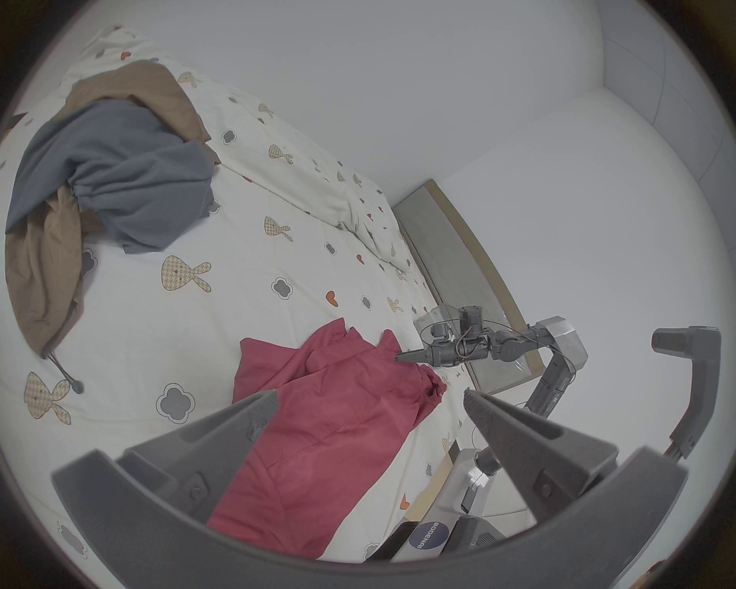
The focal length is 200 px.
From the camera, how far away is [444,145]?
1.091m

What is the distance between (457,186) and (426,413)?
155.8cm

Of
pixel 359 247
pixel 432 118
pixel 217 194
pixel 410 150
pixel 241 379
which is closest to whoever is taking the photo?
pixel 241 379

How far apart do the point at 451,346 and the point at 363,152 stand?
3.700 feet

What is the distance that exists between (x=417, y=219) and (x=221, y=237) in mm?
1320

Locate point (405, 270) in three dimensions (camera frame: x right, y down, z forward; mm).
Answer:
(184, -122, 953)

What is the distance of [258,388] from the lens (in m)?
0.232

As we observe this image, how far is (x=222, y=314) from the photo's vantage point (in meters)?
0.260

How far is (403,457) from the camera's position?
37.6 centimetres

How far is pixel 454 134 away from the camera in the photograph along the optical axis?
102.3 centimetres

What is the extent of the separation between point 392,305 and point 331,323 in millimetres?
361

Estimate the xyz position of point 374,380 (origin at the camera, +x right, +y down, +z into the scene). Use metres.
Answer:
(0.013, 0.167, 0.373)

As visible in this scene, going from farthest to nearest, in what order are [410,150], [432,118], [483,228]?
[483,228], [410,150], [432,118]

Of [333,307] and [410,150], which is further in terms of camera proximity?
[410,150]

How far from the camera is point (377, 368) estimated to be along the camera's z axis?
38.7 cm

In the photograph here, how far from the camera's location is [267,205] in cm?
45.7

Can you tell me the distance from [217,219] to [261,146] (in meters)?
0.301

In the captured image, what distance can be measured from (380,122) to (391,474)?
1.403 m

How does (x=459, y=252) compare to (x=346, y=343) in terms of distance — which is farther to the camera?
(x=459, y=252)

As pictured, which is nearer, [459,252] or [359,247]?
[359,247]

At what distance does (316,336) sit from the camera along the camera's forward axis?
356mm

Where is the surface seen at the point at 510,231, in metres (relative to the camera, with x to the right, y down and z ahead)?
(0.959, -0.430, 1.121)

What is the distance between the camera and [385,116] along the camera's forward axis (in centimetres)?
82.8
